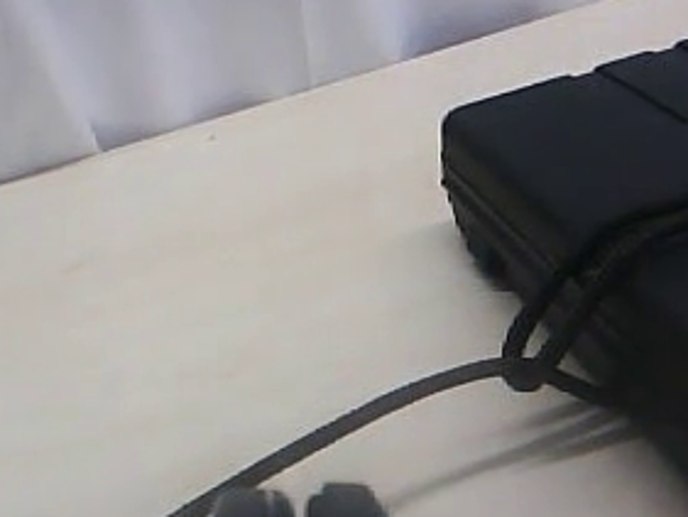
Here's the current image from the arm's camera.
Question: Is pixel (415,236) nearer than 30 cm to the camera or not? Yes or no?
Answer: No.

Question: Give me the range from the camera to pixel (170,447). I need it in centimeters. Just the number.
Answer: 43.5

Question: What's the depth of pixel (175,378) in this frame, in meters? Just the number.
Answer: 0.472

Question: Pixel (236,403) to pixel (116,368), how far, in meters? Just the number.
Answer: 0.062

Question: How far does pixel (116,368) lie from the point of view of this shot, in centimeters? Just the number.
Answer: 48.5

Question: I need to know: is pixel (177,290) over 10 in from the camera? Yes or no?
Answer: Yes.

